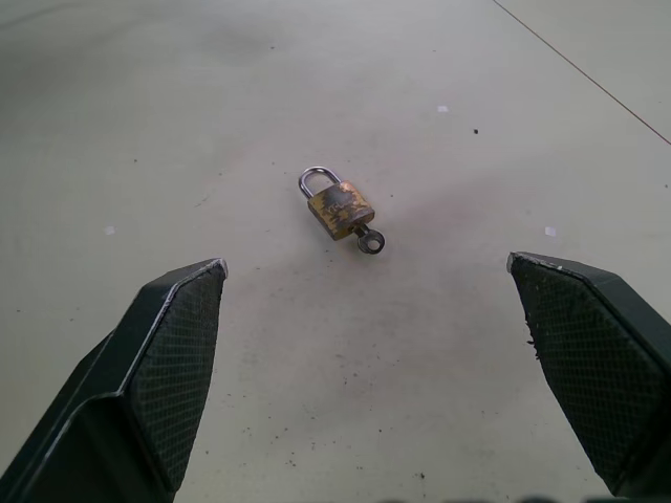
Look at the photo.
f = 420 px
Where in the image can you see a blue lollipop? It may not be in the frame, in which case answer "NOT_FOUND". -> NOT_FOUND
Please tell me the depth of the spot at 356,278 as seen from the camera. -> 7.3 inches
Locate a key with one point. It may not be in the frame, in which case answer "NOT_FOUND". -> 367,239
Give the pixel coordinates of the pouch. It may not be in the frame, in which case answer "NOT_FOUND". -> NOT_FOUND
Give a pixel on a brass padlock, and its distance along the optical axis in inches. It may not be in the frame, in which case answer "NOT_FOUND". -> 338,208, 7.6 inches
